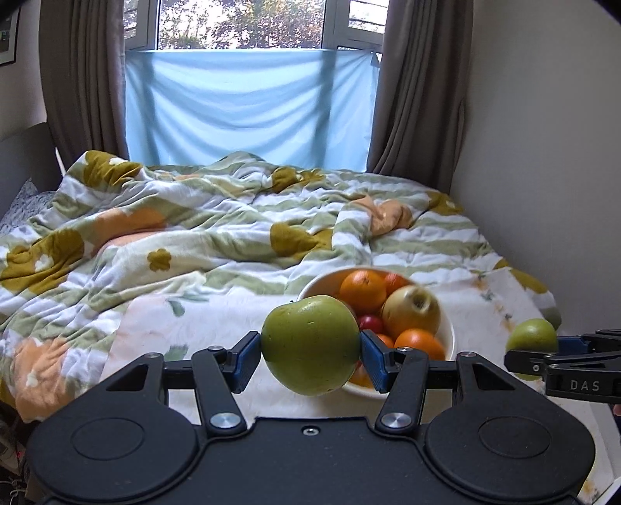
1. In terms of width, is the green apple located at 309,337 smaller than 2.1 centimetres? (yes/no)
No.
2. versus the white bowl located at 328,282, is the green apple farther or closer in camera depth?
Closer.
